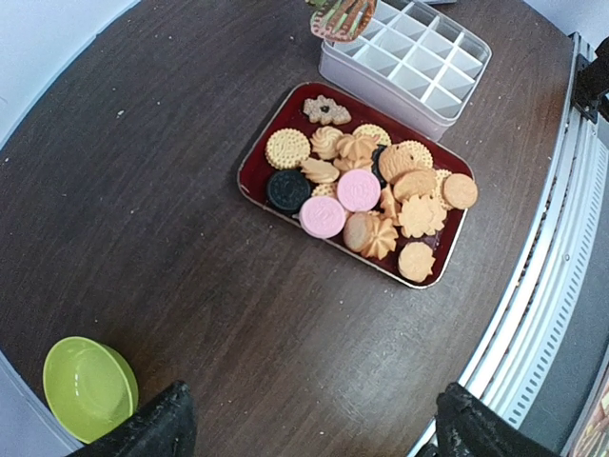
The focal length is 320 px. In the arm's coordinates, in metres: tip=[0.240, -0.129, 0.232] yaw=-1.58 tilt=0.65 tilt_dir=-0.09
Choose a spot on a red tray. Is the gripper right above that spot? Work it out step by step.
Red tray: pixel (254, 170)
Where the gripper would land: (302, 339)
Offset right in the image ≈ -0.054 m
Offset up in the image ≈ 0.175 m
Image right, in the arm's axes = (cos(yaw), sin(yaw)) = (cos(-1.58), sin(-1.58)) = (-0.009, -1.000)
Image up, in the arm's axes = (-sin(yaw), cos(yaw)) = (1.000, -0.009)
Move = offset right · image right + offset up · image up = -0.054 · (-0.009, -1.000) + 0.175 · (1.000, -0.009) = (0.175, 0.052) m
Goal = tip + move = (0.240, -0.129) + (0.175, 0.052) = (0.415, -0.077) m
Length of the move = √(0.175² + 0.052²) = 0.183 m
Lined up (within 0.02 m)? 0.183 ≥ 0.02, so no
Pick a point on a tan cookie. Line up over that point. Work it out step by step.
Tan cookie: pixel (288, 148)
Where the gripper would land: (302, 339)
Offset right in the image ≈ -0.017 m
Offset up in the image ≈ 0.199 m
Image right, in the arm's axes = (cos(yaw), sin(yaw)) = (cos(-1.58), sin(-1.58)) = (-0.009, -1.000)
Image up, in the arm's axes = (-sin(yaw), cos(yaw)) = (1.000, -0.009)
Move = offset right · image right + offset up · image up = -0.017 · (-0.009, -1.000) + 0.199 · (1.000, -0.009) = (0.199, 0.015) m
Goal = tip + move = (0.240, -0.129) + (0.199, 0.015) = (0.439, -0.114) m
Length of the move = √(0.199² + 0.015²) = 0.200 m
Lined up before moving (within 0.02 m)? 0.200 ≥ 0.02, so no
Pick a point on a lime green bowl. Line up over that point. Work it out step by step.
Lime green bowl: pixel (89, 385)
Where the gripper would land: (302, 339)
Offset right in the image ≈ -0.234 m
Offset up in the image ≈ -0.067 m
Image right, in the arm's axes = (cos(yaw), sin(yaw)) = (cos(-1.58), sin(-1.58)) = (-0.009, -1.000)
Image up, in the arm's axes = (-sin(yaw), cos(yaw)) = (1.000, -0.009)
Move = offset right · image right + offset up · image up = -0.234 · (-0.009, -1.000) + (-0.067) · (1.000, -0.009) = (-0.065, 0.235) m
Goal = tip + move = (0.240, -0.129) + (-0.065, 0.235) = (0.175, 0.106) m
Length of the move = √((-0.065)² + 0.235²) = 0.244 m
Lined up before moving (within 0.02 m)? 0.244 ≥ 0.02, so no
